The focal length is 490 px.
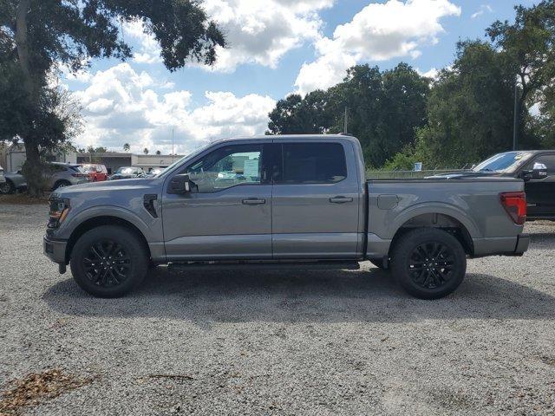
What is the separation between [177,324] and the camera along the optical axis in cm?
490

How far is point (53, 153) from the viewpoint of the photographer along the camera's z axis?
2319 cm

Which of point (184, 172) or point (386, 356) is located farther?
point (184, 172)

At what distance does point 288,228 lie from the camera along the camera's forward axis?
5750 millimetres

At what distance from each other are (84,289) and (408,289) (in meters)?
3.86

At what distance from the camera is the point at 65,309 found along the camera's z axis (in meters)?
5.36

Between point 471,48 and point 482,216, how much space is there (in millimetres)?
32295

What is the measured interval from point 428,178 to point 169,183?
3.28 m

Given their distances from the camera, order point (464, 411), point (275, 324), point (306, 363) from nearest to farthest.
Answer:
point (464, 411)
point (306, 363)
point (275, 324)

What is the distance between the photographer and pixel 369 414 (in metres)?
3.20

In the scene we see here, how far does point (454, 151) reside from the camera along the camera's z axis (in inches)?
1524

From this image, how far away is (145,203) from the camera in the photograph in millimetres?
5719

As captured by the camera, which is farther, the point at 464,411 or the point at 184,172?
the point at 184,172

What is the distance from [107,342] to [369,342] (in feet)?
7.79

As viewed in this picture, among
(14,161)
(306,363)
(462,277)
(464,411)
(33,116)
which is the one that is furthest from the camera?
(14,161)

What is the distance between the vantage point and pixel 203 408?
3254mm

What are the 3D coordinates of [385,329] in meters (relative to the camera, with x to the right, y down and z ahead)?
(1.06, 1.20, 4.77)

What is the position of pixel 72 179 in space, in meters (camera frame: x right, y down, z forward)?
(-10.01, -1.38, 23.69)

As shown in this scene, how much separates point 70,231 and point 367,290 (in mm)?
3734

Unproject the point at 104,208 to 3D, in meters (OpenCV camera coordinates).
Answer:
(-2.04, 0.01, 5.72)

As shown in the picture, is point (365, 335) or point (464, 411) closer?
point (464, 411)

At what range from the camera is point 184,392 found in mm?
3482

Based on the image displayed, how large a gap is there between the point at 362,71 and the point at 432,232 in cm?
5744
